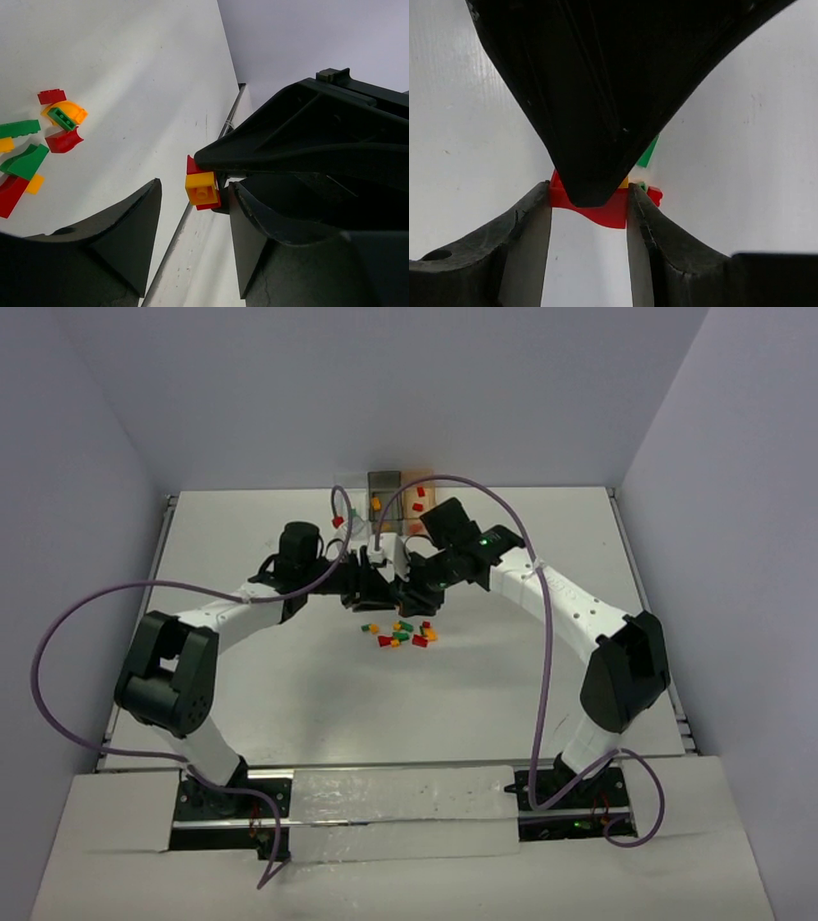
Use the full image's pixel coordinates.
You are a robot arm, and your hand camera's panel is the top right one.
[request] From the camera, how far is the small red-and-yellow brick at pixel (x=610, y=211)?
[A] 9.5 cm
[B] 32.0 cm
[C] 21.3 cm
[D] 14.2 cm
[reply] [D]
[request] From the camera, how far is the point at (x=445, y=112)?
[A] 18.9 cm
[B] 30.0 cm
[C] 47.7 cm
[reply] [B]
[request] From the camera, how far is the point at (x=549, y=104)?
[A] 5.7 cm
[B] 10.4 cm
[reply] [B]
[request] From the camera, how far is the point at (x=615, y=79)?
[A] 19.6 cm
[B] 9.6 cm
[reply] [B]
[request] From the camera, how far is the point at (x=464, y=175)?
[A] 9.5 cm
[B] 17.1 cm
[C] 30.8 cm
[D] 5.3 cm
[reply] [C]
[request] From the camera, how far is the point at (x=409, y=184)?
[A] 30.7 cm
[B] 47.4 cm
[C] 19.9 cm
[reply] [A]
